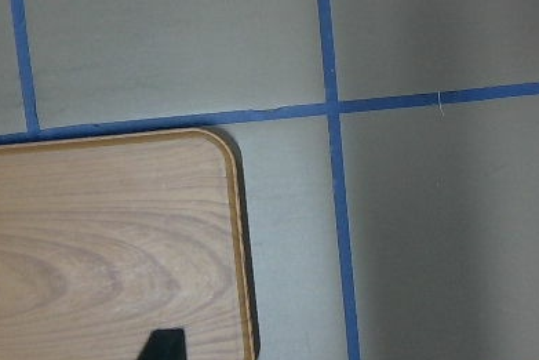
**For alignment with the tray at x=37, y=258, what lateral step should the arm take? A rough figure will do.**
25 cm left

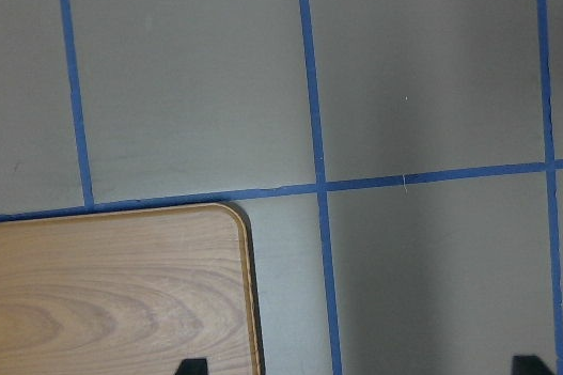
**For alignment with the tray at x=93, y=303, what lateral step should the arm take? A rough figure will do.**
25 cm left

